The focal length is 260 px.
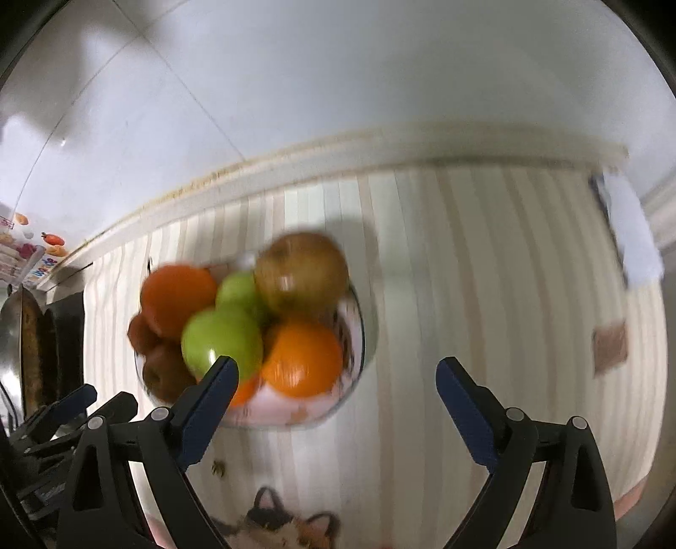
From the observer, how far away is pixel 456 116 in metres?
0.19

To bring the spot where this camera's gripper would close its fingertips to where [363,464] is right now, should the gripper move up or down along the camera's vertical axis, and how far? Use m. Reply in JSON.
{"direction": "down", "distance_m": 0.119}

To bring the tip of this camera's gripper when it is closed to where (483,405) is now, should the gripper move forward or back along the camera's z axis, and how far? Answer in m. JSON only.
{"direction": "back", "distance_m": 0.060}

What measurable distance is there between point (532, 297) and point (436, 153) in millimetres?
172

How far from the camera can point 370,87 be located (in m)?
0.16

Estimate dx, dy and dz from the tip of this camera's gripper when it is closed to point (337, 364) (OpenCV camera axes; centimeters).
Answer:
(0.1, 1.7, 4.7)

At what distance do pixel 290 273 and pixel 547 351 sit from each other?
236mm

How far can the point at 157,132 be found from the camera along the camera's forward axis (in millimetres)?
166

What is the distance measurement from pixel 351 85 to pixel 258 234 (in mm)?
174

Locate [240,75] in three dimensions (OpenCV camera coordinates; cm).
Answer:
(-7.1, -15.9, 13.7)

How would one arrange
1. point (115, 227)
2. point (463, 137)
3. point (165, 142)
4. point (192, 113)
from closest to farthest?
1. point (192, 113)
2. point (165, 142)
3. point (463, 137)
4. point (115, 227)

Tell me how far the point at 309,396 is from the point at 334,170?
0.21 metres

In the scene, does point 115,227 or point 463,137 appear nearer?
point 463,137

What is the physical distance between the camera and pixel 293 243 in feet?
0.54

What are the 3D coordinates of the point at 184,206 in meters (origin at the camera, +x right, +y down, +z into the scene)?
(-0.187, -0.100, 0.273)

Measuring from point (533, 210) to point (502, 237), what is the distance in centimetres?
6.0

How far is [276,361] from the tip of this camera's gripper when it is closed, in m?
0.06

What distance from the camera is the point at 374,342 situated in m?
0.22

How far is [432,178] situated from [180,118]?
24.9cm

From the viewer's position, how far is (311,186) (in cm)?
26.6

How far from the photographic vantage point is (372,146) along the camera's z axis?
0.22 metres

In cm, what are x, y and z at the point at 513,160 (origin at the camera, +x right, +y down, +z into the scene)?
(20.6, -14.8, 22.3)

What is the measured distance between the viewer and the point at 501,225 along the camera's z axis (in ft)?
0.70

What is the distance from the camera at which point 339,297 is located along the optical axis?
0.17 m

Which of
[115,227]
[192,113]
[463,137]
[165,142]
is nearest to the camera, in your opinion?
[192,113]

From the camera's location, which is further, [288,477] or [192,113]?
[288,477]
